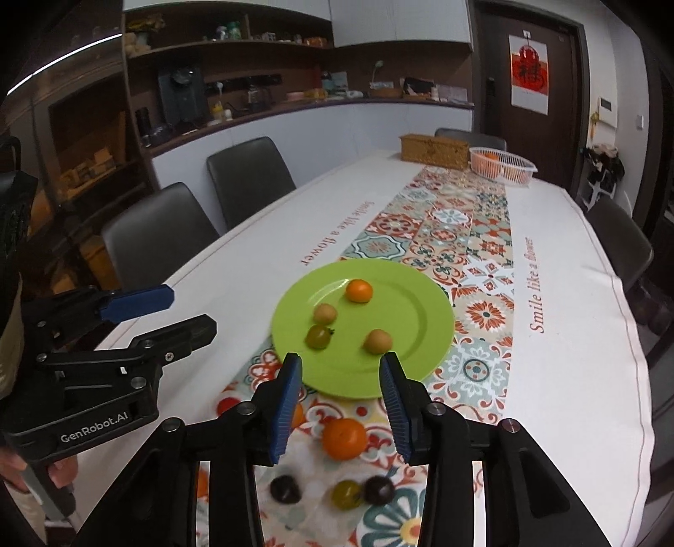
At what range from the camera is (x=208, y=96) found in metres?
1.05

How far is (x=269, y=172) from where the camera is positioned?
106.5 centimetres

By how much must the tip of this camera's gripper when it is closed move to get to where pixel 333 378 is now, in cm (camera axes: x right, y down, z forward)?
(-0.8, 5.3, 12.3)

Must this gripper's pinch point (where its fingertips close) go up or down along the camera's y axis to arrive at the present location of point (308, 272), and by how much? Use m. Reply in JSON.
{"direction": "up", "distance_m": 0.065}

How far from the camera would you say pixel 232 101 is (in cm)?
119.4

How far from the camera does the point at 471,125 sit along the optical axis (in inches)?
53.12

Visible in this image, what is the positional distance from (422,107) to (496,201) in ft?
4.42

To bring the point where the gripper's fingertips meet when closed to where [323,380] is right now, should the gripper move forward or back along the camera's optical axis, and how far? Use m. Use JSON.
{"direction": "forward", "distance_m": 0.121}

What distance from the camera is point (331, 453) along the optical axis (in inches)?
7.46

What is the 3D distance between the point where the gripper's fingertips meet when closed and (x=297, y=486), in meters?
0.14

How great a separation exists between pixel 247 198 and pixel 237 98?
2.895 ft

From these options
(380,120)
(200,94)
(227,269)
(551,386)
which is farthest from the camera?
(380,120)

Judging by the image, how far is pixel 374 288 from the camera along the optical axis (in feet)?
1.18

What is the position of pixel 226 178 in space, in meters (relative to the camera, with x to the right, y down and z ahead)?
(-0.468, -0.456, 0.919)

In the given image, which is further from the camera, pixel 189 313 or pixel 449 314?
pixel 189 313

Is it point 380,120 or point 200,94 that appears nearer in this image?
point 200,94

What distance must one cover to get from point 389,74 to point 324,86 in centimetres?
60.0

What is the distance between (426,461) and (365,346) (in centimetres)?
22.0

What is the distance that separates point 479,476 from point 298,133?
1563 mm

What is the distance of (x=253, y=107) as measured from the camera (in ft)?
4.14

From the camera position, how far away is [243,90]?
121.6 cm

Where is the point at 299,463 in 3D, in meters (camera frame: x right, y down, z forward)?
(-0.038, 0.162, 0.200)

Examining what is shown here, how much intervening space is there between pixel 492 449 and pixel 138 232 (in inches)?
37.42

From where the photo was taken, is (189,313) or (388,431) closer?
(388,431)

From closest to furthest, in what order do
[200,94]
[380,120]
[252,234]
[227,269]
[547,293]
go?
1. [547,293]
2. [227,269]
3. [252,234]
4. [200,94]
5. [380,120]

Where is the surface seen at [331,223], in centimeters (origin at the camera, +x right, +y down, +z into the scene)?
(-2.1, -13.9, 53.5)

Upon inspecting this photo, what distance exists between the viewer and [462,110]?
1310 millimetres
